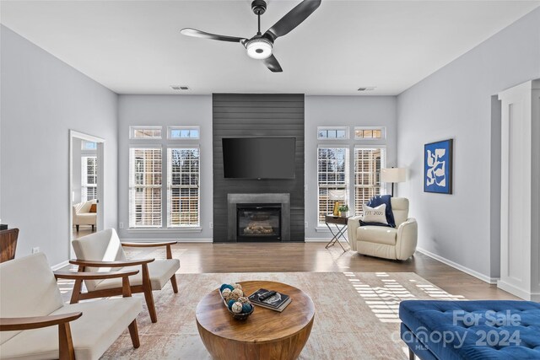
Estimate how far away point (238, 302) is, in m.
1.846
